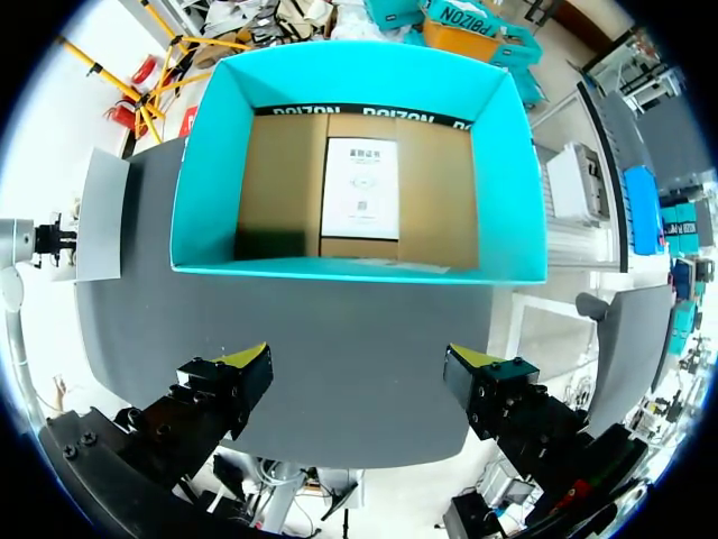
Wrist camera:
Operator: Determine the physical width of the white paper at (360, 208). Give it in cm. Reply in plain English.
Robot: Roughly 11.1 cm.
Operator: Find the distance between the white paper at (360, 208) and the camera. Give it in cm. Reply in plain English.
Robot: I'd estimate 34.5 cm.
